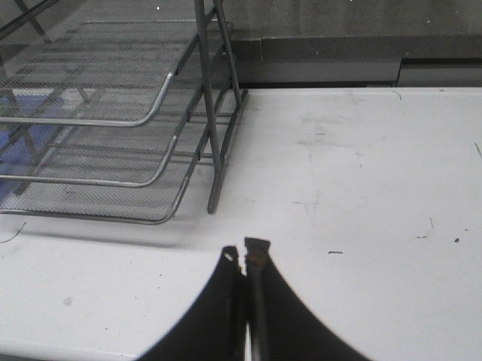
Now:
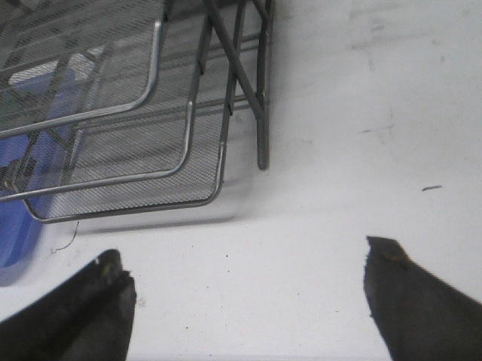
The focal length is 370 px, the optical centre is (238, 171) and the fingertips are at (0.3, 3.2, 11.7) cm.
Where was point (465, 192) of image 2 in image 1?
[358, 260]
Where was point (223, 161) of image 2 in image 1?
[183, 192]
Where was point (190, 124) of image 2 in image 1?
[169, 152]
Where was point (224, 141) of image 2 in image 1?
[188, 177]
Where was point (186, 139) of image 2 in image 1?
[163, 162]
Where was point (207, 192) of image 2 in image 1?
[161, 215]
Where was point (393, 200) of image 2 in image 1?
[306, 256]
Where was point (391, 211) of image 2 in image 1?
[302, 264]
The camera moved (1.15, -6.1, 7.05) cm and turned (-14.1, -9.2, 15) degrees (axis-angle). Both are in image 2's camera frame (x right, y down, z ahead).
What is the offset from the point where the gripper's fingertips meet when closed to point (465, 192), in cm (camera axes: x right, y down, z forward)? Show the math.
Same point in image 1: (358, 260)
Lens distortion: small
Corrected for the turn = (358, 260) rotated by (14.1, 9.2, -15) degrees = (433, 127)
Parallax in y = 127 - 192 = -65 px
Pixels from centre = 127 - 171 = -44 px
Depth = (focal length × move down - pixels from centre × move ahead) / parallax = (370 × (-6.1) - (-44) × 7.05) / (-65) = (-2257 - (-310.2)) / (-65) = -1946.8 / (-65) = 30.0 cm
Right of the camera ≈ 18.2 cm
Down from the camera ≈ 1.6 cm
From the fingertips = (right, down, depth) - fingertips = (18.2, 1.6, 30.0) - (0.3, 3.2, 11.7) = (17.9, -1.6, 18.3) cm
Between the fingers? no
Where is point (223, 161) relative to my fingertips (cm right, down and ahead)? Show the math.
Same point in image 1: (183, 192)
Lens distortion: small
Corrected for the turn = (183, 192) rotated by (14.1, 9.2, -15) degrees = (237, 107)
Parallax in y = 107 - 161 = -54 px
Pixels from centre = 107 - 171 = -64 px
Depth = (focal length × move down - pixels from centre × move ahead) / parallax = (370 × (-6.1) - (-64) × 7.05) / (-54) = (-2257 - (-451.2)) / (-54) = -1805.8 / (-54) = 33.4 cm
Right of the camera = (x - centre x) × depth / focal length = (223 - 238) × 33.4 / 370 = -1.4 cm
Down from the camera = (y - centre y) × depth / focal length = (161 - 171) × 33.4 / 370 = -0.9 cm
From the fingertips = (right, down, depth) - fingertips = (-1.4, -0.9, 33.4) - (0.3, 3.2, 11.7) = (-1.7, -4.1, 21.7) cm
Between the fingers? no
